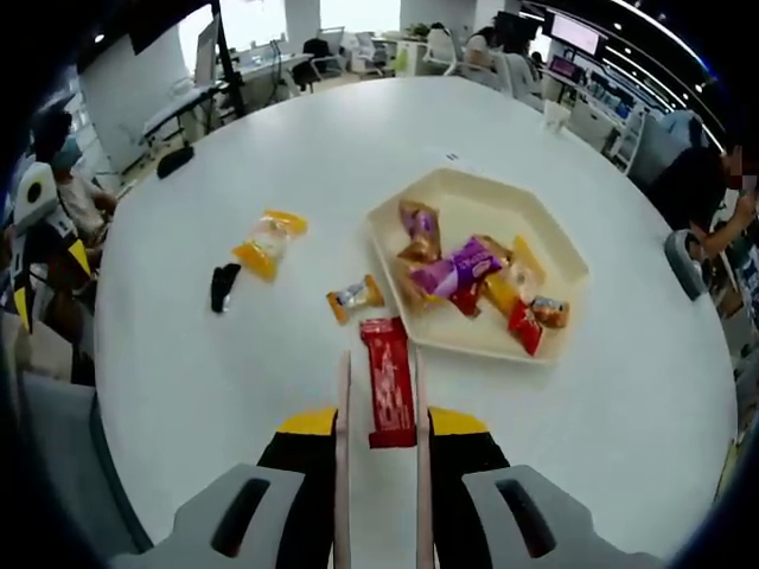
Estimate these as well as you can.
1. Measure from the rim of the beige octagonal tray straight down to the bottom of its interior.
2.6cm
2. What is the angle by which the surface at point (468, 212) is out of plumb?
87 degrees
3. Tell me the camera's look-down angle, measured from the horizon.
59 degrees
